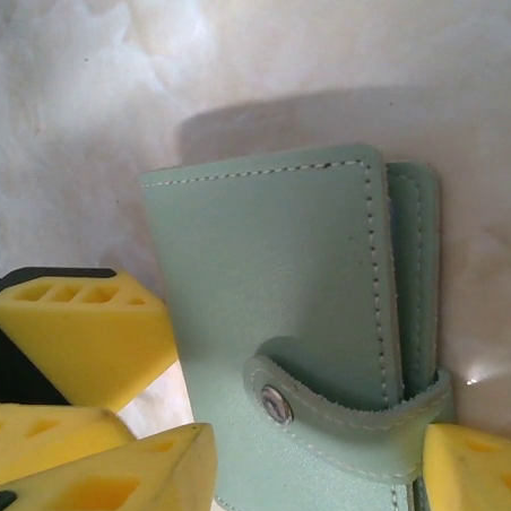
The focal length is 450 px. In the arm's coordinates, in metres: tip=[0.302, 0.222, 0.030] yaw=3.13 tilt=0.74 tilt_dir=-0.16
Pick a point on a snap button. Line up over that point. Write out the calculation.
Snap button: at (274, 400)
Where the gripper would land: (320, 444)
Error right in the image ~ -0.013 m
Error up in the image ~ 0.005 m
Image right, in the arm's axes = (cos(yaw), sin(yaw)) = (cos(3.13), sin(3.13)) = (-1.000, 0.012)
Image up, in the arm's axes = (-sin(yaw), cos(yaw)) = (-0.012, -1.000)
Move = error right * image right + error up * image up = -0.013 * (-1.000, 0.012) + 0.005 * (-0.012, -1.000) = (0.013, -0.005) m
Goal = tip + move = (0.302, 0.222) + (0.013, -0.005) = (0.315, 0.217) m
Length of the move = sqrt(0.013**2 + (-0.005)**2) = 0.014 m
Lined up already (within 0.02 m)? 0.014 < 0.02, so yes
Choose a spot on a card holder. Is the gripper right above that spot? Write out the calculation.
Card holder: at (299, 254)
Where the gripper would land: (320, 444)
Error right in the image ~ -0.009 m
Error up in the image ~ 0.039 m
Image right, in the arm's axes = (cos(yaw), sin(yaw)) = (cos(3.13), sin(3.13)) = (-1.000, 0.012)
Image up, in the arm's axes = (-sin(yaw), cos(yaw)) = (-0.012, -1.000)
Move = error right * image right + error up * image up = -0.009 * (-1.000, 0.012) + 0.039 * (-0.012, -1.000) = (0.009, -0.039) m
Goal = tip + move = (0.302, 0.222) + (0.009, -0.039) = (0.311, 0.183) m
Length of the move = sqrt(0.009**2 + (-0.039)**2) = 0.040 m
Lined up (within 0.02 m)? 0.040 >= 0.02, so no
